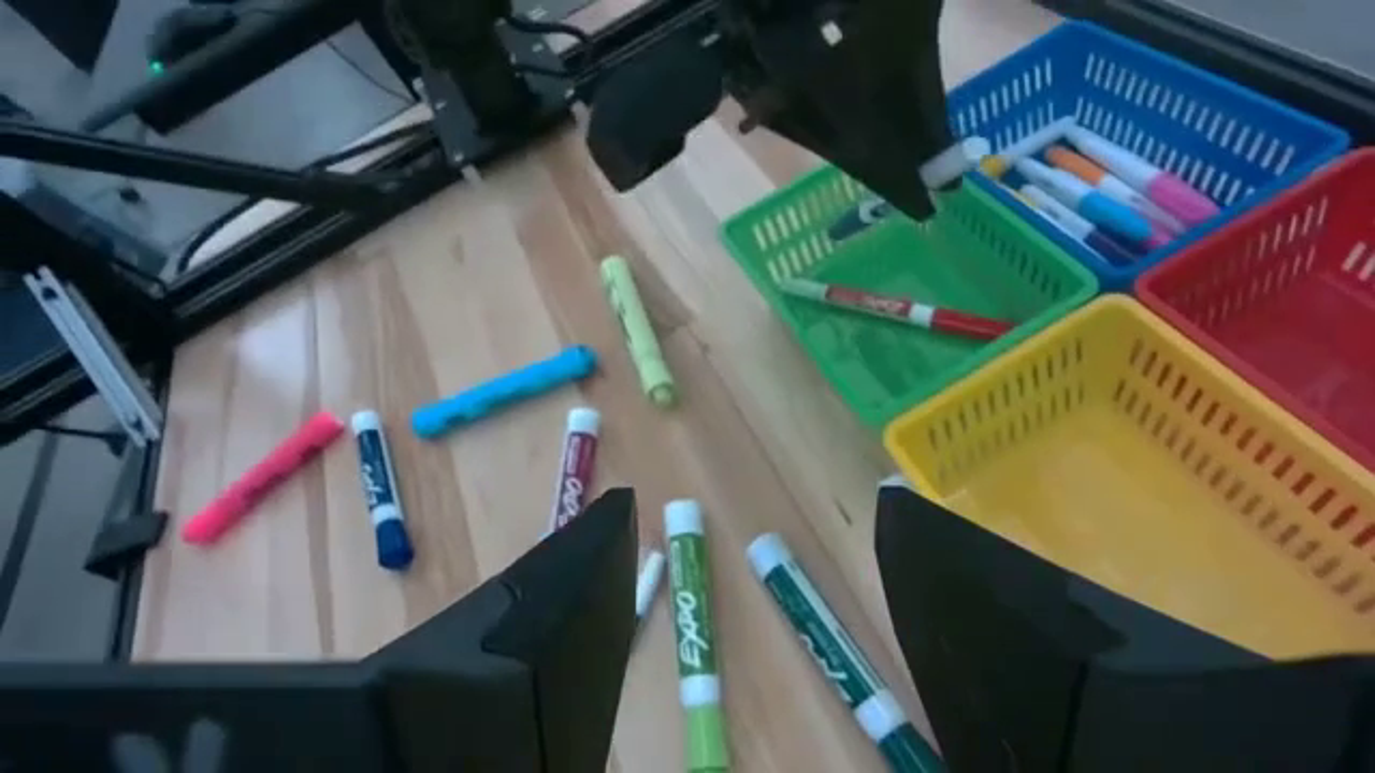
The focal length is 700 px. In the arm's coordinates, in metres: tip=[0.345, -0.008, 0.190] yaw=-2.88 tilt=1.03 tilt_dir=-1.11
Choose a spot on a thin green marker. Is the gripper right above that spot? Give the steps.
Thin green marker: at (838, 662)
Where the gripper would land: (877, 736)
Gap right in the image ≈ -0.010 m
Gap up in the image ≈ 0.027 m
Image right, in the arm's axes = (cos(yaw), sin(yaw)) = (cos(-2.88), sin(-2.88)) = (-0.966, -0.259)
Image up, in the arm's axes = (-sin(yaw), cos(yaw)) = (0.259, -0.966)
Move = gap right × image right + gap up × image up = -0.010 × (-0.966, -0.259) + 0.027 × (0.259, -0.966) = (0.017, -0.023) m
Goal = tip + move = (0.345, -0.008) + (0.017, -0.023) = (0.362, -0.031) m
Length of the move = √(0.017² + (-0.023)²) = 0.029 m
Lined up (within 0.02 m)? 0.029 ≥ 0.02, so no
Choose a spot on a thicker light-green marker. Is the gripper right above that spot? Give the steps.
Thicker light-green marker: at (699, 683)
Where the gripper would land: (877, 736)
Gap right in the image ≈ -0.068 m
Gap up in the image ≈ 0.022 m
Image right, in the arm's axes = (cos(yaw), sin(yaw)) = (cos(-2.88), sin(-2.88)) = (-0.966, -0.259)
Image up, in the arm's axes = (-sin(yaw), cos(yaw)) = (0.259, -0.966)
Move = gap right × image right + gap up × image up = -0.068 × (-0.966, -0.259) + 0.022 × (0.259, -0.966) = (0.071, -0.004) m
Goal = tip + move = (0.345, -0.008) + (0.071, -0.004) = (0.416, -0.012) m
Length of the move = √(0.071² + (-0.004)²) = 0.071 m
Lined up (within 0.02 m)? 0.071 ≥ 0.02, so no
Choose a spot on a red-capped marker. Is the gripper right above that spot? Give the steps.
Red-capped marker: at (890, 308)
Where the gripper would land: (877, 736)
Gap right in the image ≈ 0.037 m
Gap up in the image ≈ 0.200 m
Image right, in the arm's axes = (cos(yaw), sin(yaw)) = (cos(-2.88), sin(-2.88)) = (-0.966, -0.259)
Image up, in the arm's axes = (-sin(yaw), cos(yaw)) = (0.259, -0.966)
Move = gap right × image right + gap up × image up = 0.037 × (-0.966, -0.259) + 0.200 × (0.259, -0.966) = (0.016, -0.203) m
Goal = tip + move = (0.345, -0.008) + (0.016, -0.203) = (0.361, -0.211) m
Length of the move = √(0.016² + (-0.203)²) = 0.204 m
Lined up (within 0.02 m)? 0.204 ≥ 0.02, so no
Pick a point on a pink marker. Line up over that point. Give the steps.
Pink marker: at (323, 430)
Where the gripper would land: (877, 736)
Gap right in the image ≈ -0.329 m
Gap up in the image ≈ 0.200 m
Image right, in the arm's axes = (cos(yaw), sin(yaw)) = (cos(-2.88), sin(-2.88)) = (-0.966, -0.259)
Image up, in the arm's axes = (-sin(yaw), cos(yaw)) = (0.259, -0.966)
Move = gap right × image right + gap up × image up = -0.329 × (-0.966, -0.259) + 0.200 × (0.259, -0.966) = (0.370, -0.108) m
Goal = tip + move = (0.345, -0.008) + (0.370, -0.108) = (0.715, -0.116) m
Length of the move = √(0.370² + (-0.108)²) = 0.385 m
Lined up already (within 0.02 m)? 0.385 ≥ 0.02, so no
